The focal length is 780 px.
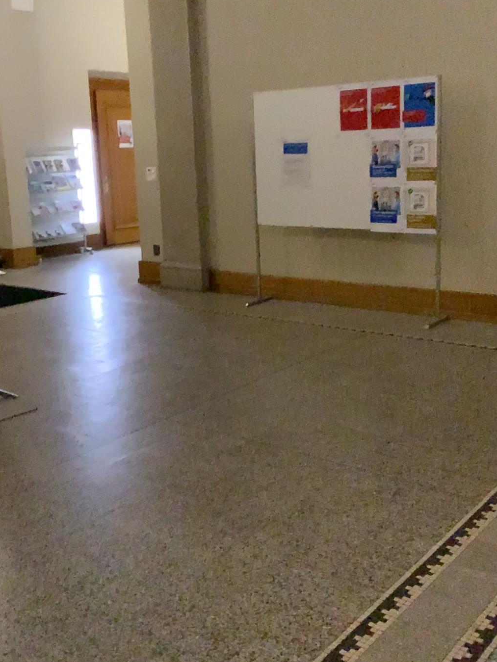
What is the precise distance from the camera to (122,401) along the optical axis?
4.58 metres

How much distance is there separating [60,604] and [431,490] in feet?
5.08

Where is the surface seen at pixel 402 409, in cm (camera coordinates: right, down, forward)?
(83, 42, 426)

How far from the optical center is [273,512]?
3.20m

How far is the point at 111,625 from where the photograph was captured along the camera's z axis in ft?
8.19

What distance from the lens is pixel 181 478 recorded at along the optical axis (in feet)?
11.6

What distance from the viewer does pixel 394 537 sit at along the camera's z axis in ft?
9.64

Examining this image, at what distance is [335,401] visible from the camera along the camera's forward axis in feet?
14.5

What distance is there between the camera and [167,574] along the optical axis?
2.77 meters

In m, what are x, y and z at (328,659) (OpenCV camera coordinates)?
(0.23, 0.93, 2.30)

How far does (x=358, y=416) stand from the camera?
165 inches

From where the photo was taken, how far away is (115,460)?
12.3 feet

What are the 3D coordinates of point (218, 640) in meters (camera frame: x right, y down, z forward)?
(-0.09, 0.92, 2.41)
